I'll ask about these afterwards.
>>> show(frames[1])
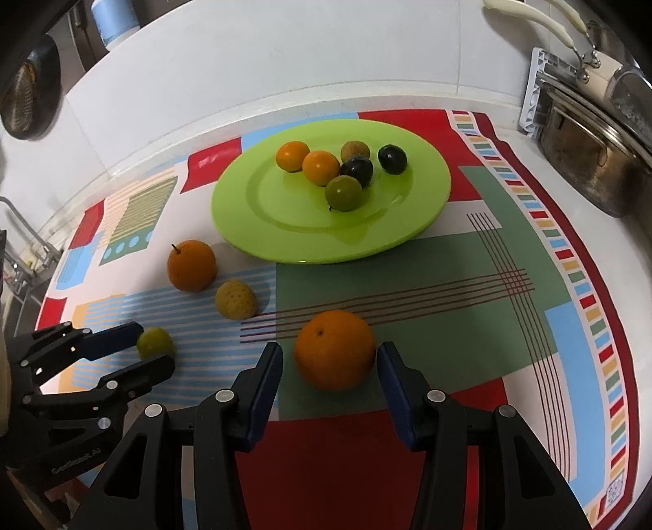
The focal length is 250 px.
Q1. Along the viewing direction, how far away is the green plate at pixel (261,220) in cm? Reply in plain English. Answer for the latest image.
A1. 19.3 centimeters, roughly.

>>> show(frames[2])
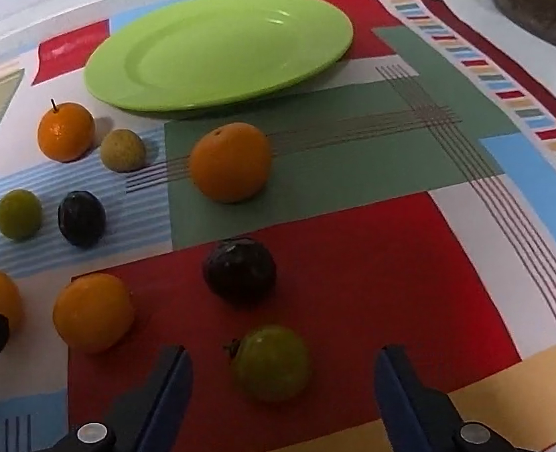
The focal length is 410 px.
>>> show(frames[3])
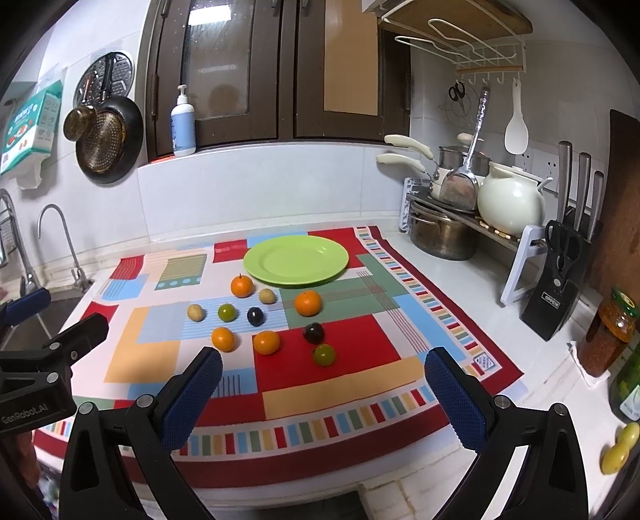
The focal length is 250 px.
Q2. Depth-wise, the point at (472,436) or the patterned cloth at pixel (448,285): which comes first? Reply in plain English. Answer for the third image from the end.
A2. The point at (472,436).

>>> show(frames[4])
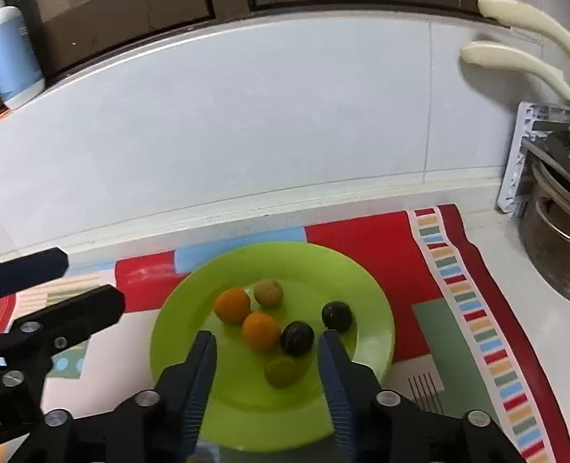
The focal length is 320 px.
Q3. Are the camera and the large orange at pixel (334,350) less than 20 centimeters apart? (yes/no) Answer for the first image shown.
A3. Yes.

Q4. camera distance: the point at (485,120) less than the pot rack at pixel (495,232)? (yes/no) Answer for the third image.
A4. No.

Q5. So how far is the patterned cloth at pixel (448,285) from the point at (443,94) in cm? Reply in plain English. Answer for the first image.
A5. Estimated: 29.2 centimeters.

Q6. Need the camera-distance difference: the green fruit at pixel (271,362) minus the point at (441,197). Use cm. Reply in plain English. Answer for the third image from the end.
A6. Approximately -7.1 centimeters.

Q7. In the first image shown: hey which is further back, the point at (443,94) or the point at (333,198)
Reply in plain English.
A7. I think the point at (443,94).

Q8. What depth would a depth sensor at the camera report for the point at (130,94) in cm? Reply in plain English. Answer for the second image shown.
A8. The depth is 26.7 centimeters.

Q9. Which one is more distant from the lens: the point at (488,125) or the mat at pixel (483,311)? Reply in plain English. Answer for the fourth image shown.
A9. It's the point at (488,125).

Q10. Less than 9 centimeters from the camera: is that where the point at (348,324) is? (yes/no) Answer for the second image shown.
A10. No.

